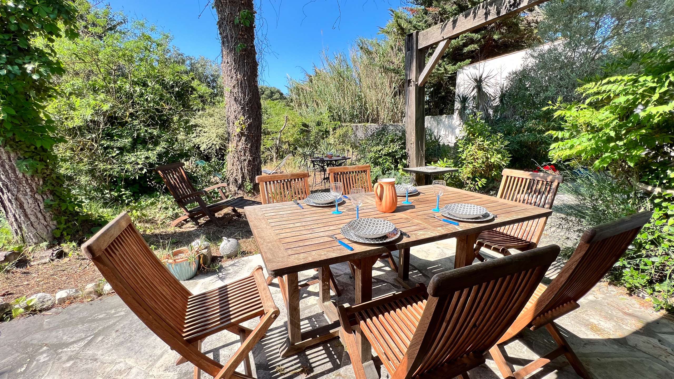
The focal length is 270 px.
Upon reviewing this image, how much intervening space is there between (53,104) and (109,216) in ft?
7.27

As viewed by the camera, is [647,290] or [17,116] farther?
[17,116]

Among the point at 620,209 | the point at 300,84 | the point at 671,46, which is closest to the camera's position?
the point at 671,46

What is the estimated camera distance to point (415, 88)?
4547 mm

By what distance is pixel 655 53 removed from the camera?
209 cm

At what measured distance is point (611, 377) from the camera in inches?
58.2

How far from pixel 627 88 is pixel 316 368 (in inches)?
122

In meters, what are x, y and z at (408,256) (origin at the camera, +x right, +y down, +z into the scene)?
(0.66, 0.62, 2.46)

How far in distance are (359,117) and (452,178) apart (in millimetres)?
5022

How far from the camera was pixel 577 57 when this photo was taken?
6.30 metres

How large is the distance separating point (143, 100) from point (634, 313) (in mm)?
7297

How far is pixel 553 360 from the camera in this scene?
1608 millimetres

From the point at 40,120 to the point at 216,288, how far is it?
3.09 m

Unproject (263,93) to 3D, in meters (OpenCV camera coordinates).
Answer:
(-4.85, -6.36, 17.62)

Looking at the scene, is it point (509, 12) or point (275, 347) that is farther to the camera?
point (509, 12)

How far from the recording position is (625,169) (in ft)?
8.05

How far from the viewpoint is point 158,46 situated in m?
5.33

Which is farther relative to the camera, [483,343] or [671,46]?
[671,46]

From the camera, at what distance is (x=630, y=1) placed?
6.69ft

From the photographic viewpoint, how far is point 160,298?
135 centimetres

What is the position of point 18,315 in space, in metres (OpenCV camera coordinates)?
(-2.56, 1.01, 2.14)

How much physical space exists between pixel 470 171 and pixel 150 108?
6.35 meters

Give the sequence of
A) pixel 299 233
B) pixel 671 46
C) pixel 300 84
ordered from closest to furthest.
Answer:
pixel 299 233, pixel 671 46, pixel 300 84
